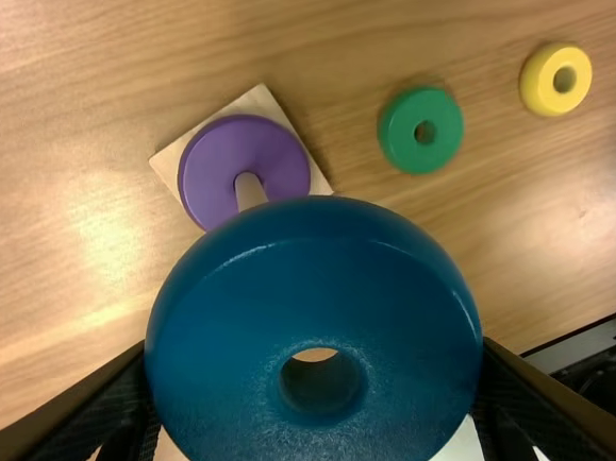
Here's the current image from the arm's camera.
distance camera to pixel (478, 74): 0.289 m.
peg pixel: (250, 191)
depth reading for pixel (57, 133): 0.247 m.
